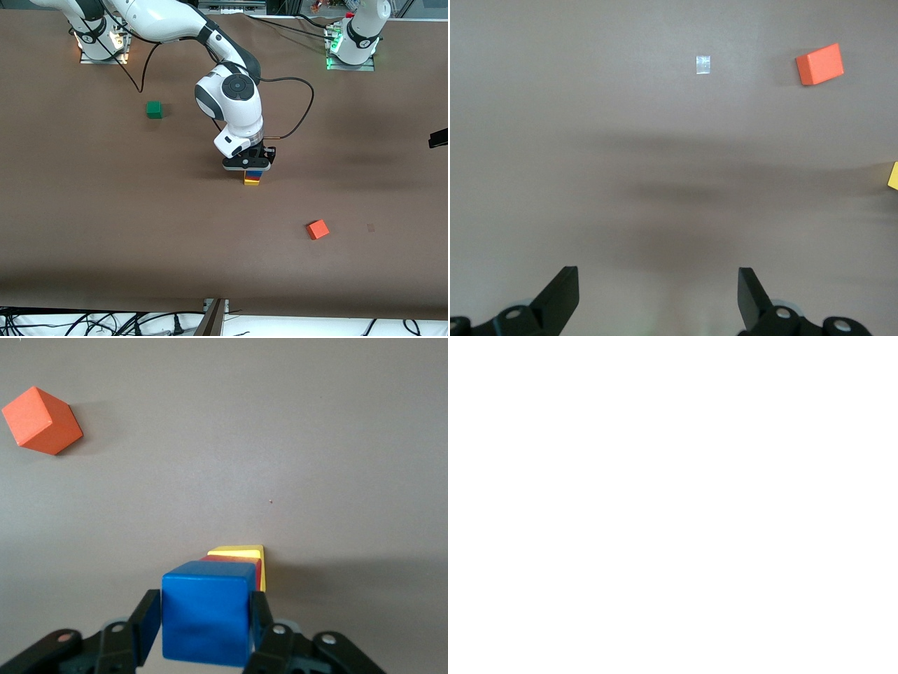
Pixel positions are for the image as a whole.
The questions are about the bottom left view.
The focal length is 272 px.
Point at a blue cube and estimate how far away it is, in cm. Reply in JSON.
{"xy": [208, 618], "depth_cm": 14.3}
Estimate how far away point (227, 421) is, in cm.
30.3
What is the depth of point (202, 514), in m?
0.304
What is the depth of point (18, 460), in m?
0.350
